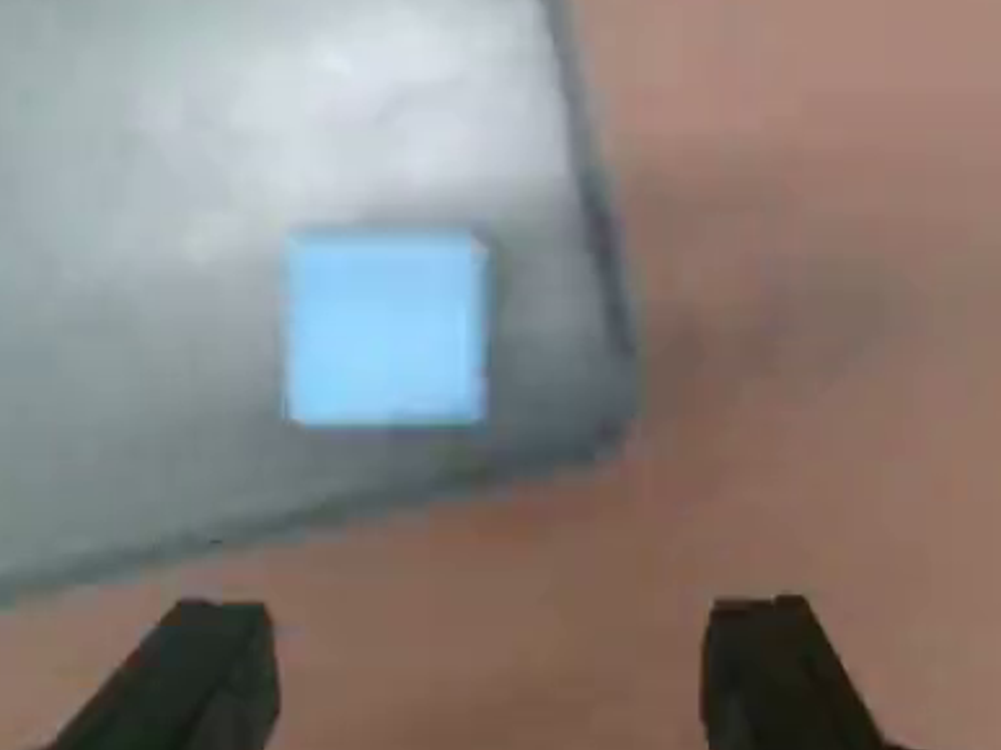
Operator: How much is the width of the light-blue foam cube? (in centimetres) Leave out the unit.
Robot: 6.4
Operator: Give the depth of the gray tray relative to the camera. (in centimetres) Leave out the unit.
Robot: 35.4
